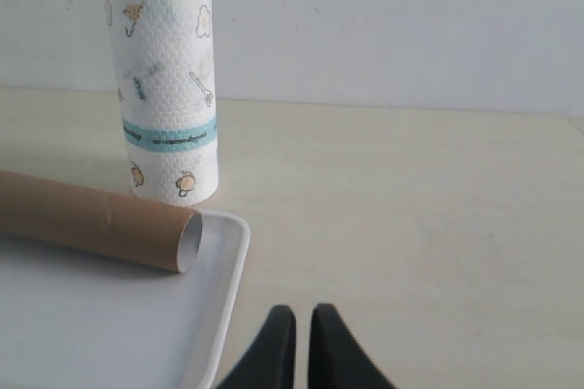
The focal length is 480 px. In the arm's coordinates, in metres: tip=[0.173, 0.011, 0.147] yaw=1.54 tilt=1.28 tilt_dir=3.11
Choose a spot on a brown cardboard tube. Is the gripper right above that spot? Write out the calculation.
Brown cardboard tube: at (92, 218)
Going straight down, the gripper lands: below the image
Error right in the image ≈ -0.155 m
Error up in the image ≈ 0.205 m
Image right, in the arm's axes = (cos(yaw), sin(yaw)) = (cos(1.54), sin(1.54)) = (0.031, 1.000)
Image up, in the arm's axes = (-sin(yaw), cos(yaw)) = (-1.000, 0.031)
Move = error right × image right + error up × image up = -0.155 × (0.031, 1.000) + 0.205 × (-1.000, 0.031) = (-0.210, -0.149) m
New position = tip + move = (0.173, 0.011) + (-0.210, -0.149) = (-0.037, -0.138) m
Length of the move = √((-0.210)² + (-0.149)²) = 0.257 m
Lined up (within 0.02 m)? 0.257 ≥ 0.02, so no
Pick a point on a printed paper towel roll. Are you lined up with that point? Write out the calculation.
Printed paper towel roll: at (165, 97)
Going straight down, the gripper lands: below the image
Error right in the image ≈ -0.112 m
Error up in the image ≈ 0.290 m
Image right, in the arm's axes = (cos(yaw), sin(yaw)) = (cos(1.54), sin(1.54)) = (0.031, 1.000)
Image up, in the arm's axes = (-sin(yaw), cos(yaw)) = (-1.000, 0.031)
Move = error right × image right + error up × image up = -0.112 × (0.031, 1.000) + 0.290 × (-1.000, 0.031) = (-0.293, -0.103) m
New position = tip + move = (0.173, 0.011) + (-0.293, -0.103) = (-0.120, -0.092) m
Length of the move = √((-0.293)² + (-0.103)²) = 0.311 m
Lined up (within 0.02 m)? 0.311 ≥ 0.02, so no
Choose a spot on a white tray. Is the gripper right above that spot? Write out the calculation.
White tray: at (98, 338)
Going straight down, the gripper lands: below the image
Error right in the image ≈ -0.135 m
Error up in the image ≈ 0.129 m
Image right, in the arm's axes = (cos(yaw), sin(yaw)) = (cos(1.54), sin(1.54)) = (0.031, 1.000)
Image up, in the arm's axes = (-sin(yaw), cos(yaw)) = (-1.000, 0.031)
Move = error right × image right + error up × image up = -0.135 × (0.031, 1.000) + 0.129 × (-1.000, 0.031) = (-0.133, -0.131) m
New position = tip + move = (0.173, 0.011) + (-0.133, -0.131) = (0.040, -0.120) m
Length of the move = √((-0.133)² + (-0.131)²) = 0.187 m
Lined up (within 0.02 m)? 0.187 ≥ 0.02, so no
